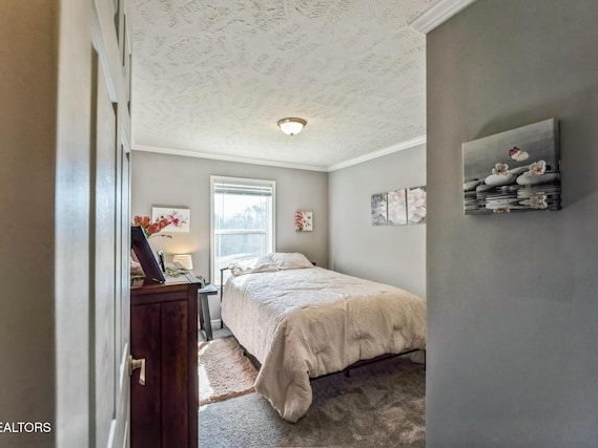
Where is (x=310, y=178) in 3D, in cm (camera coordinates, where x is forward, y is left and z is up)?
(505, -19, 76)

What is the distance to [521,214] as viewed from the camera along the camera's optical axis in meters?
1.13

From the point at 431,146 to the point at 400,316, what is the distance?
1.67 meters

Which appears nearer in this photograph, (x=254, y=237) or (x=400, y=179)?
(x=400, y=179)

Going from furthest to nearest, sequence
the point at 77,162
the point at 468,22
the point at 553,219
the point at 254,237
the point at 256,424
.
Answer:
the point at 254,237, the point at 256,424, the point at 468,22, the point at 553,219, the point at 77,162

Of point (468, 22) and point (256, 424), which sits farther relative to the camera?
point (256, 424)

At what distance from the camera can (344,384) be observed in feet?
8.52

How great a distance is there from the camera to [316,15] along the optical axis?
1.46 metres

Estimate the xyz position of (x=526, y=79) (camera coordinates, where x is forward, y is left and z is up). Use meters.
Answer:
(1.12, -0.82, 0.53)

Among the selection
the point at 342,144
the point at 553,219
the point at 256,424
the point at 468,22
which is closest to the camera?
the point at 553,219

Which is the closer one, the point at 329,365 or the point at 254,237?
the point at 329,365

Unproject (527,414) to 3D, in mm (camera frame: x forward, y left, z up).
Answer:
(1115, -825, -693)

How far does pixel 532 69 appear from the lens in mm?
1098

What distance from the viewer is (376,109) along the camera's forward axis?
8.71 ft

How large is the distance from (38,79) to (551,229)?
53.0 inches

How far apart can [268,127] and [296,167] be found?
178 centimetres

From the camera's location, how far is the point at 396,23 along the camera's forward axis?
1.54 metres

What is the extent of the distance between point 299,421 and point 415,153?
3.00 metres

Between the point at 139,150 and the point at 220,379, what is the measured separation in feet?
9.46

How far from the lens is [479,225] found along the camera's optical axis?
1274mm

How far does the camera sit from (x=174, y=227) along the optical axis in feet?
12.9

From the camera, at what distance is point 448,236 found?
1405mm

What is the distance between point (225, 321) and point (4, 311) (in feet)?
12.5
